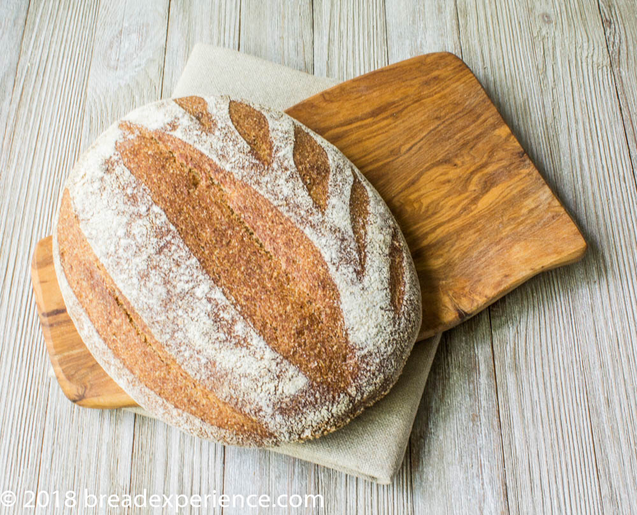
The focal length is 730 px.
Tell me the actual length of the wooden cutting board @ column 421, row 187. Approximately 38.5 centimeters.
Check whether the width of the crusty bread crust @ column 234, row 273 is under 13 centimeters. no
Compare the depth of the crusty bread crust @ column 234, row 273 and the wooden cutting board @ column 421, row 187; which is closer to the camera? It looks like the crusty bread crust is nearer.
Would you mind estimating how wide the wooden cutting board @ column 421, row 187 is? I'd estimate 19.9 centimeters.
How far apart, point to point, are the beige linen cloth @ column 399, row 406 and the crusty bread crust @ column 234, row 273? That's roughly 16.0 centimeters.
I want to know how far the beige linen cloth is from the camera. About 53.3 centimeters.
